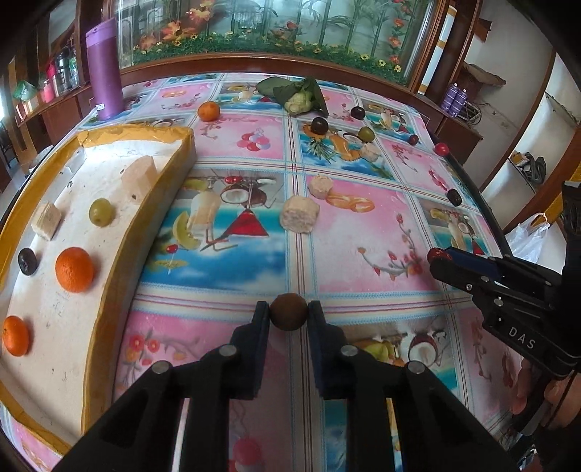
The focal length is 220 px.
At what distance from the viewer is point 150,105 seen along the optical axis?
0.993 feet

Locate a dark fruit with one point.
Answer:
[27, 260]

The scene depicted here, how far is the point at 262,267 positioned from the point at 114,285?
0.334ft

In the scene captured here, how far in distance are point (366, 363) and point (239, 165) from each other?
0.21 meters

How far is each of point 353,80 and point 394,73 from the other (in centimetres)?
28.2

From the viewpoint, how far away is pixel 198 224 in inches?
6.72

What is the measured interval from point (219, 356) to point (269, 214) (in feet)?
0.45

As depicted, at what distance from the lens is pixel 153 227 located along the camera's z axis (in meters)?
0.14

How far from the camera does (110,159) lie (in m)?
0.19

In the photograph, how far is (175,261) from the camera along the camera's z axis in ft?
0.49

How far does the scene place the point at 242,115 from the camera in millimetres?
289

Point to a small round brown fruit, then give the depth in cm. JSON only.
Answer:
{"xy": [289, 311], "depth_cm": 11.3}

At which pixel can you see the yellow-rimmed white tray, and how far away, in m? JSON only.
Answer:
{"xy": [109, 276], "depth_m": 0.095}

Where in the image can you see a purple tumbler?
[105, 69]

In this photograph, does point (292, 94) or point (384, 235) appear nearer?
point (384, 235)

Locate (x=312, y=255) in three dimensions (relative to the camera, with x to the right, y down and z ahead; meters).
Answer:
(0.020, 0.004, 0.172)

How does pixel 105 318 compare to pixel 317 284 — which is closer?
pixel 105 318

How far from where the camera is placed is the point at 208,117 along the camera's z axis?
0.26m

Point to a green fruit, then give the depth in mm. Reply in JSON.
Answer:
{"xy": [100, 212], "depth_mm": 141}

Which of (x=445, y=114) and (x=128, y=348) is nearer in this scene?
(x=128, y=348)

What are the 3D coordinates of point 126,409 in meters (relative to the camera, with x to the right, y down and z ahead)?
(-0.048, 0.048, 0.041)

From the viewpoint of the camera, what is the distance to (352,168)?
0.25 metres
